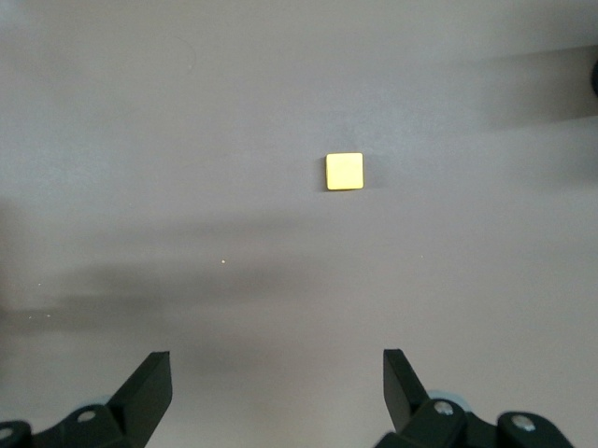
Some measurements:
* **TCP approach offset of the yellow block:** 0.35 m
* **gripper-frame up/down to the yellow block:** 0.09 m up
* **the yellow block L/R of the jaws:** right
